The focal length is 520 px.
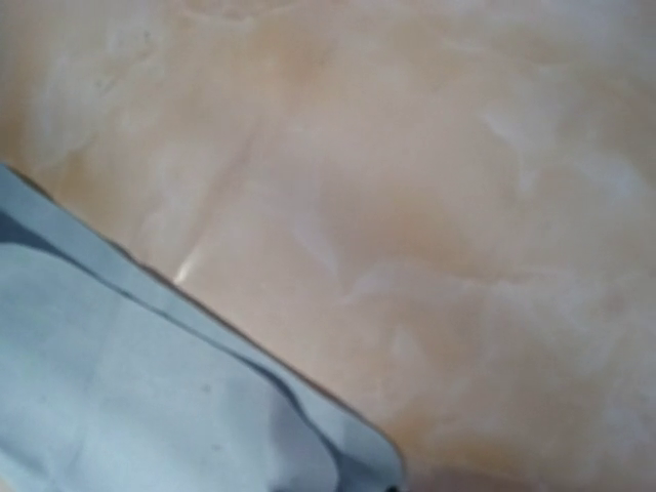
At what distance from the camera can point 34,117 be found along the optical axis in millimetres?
122

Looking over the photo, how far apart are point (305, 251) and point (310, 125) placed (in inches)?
0.99

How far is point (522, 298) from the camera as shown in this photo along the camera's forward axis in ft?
0.305

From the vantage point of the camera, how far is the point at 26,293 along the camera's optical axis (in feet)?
0.399

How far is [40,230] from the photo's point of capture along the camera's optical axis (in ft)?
0.396

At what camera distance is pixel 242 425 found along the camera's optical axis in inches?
4.19

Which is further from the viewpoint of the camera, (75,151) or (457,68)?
(75,151)

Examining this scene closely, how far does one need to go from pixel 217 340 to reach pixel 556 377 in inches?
2.67

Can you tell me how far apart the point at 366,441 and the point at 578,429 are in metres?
0.041

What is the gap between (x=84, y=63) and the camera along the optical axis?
11.8 cm

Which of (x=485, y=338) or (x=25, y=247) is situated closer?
(x=485, y=338)

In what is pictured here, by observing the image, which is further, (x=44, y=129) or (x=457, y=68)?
(x=44, y=129)

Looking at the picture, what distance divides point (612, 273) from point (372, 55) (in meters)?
0.062

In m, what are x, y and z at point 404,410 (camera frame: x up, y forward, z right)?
(-0.032, 0.098, 0.016)

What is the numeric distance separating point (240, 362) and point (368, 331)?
28mm

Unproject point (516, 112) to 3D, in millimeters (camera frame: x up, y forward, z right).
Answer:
(25, 93, 36)

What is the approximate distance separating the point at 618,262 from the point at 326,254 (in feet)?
0.182

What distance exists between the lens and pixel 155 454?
11.2 cm

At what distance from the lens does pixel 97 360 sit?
116 millimetres

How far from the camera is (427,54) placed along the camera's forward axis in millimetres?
97

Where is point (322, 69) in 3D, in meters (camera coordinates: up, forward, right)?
(0.036, 0.102, 0.000)
